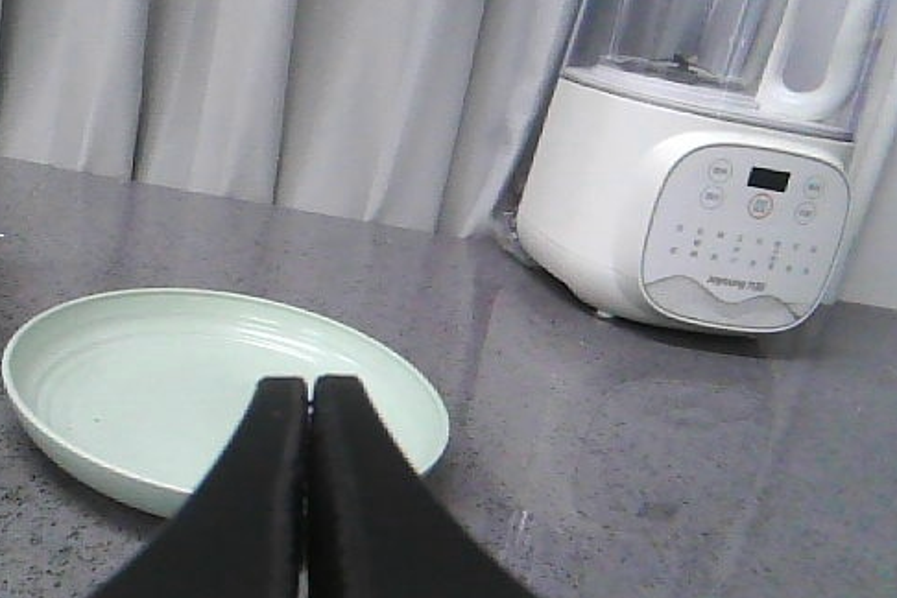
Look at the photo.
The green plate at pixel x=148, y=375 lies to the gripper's left.
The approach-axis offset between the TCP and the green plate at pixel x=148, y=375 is 282 mm.
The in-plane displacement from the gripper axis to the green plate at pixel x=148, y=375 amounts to 77 mm to the left and 159 mm down.
